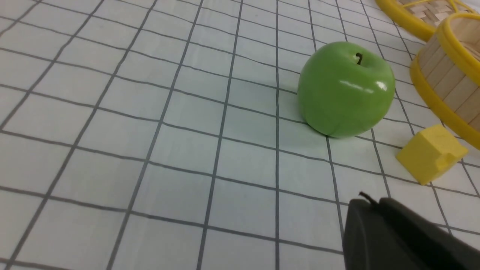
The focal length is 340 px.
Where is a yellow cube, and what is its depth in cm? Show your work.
Pixel: (431, 153)
Endpoints: (411, 174), (451, 134)
Apparent size = sqrt((451 - 411)^2 + (174 - 134)^2) = 57 px
True size ≈ 4.8 cm
Depth = focal length * true size / apparent size = 340 * 4.8 / 57 = 28.6 cm
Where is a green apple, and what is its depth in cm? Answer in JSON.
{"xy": [345, 89], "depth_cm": 26.3}
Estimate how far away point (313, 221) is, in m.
0.243
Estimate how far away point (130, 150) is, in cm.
24.2
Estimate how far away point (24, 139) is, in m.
0.225
